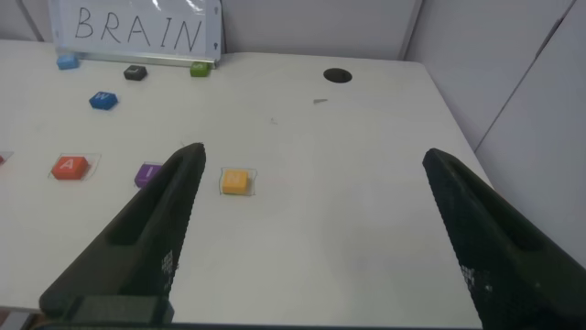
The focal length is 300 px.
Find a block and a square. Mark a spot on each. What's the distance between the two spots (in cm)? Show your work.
Block: pixel (70, 169), depth: about 38.4 cm
Square: pixel (135, 73), depth: about 55.2 cm
Difference in the image plane: about 17.8 cm
Depth difference = 55.2 - 38.4 = 16.8 cm
Distance = sqrt(difference in the image plane^2 + depth difference^2) = sqrt(17.8^2 + 16.8^2) = 24.5 cm
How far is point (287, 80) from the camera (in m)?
0.588
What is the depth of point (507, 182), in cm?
42.2
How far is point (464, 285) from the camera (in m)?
0.318
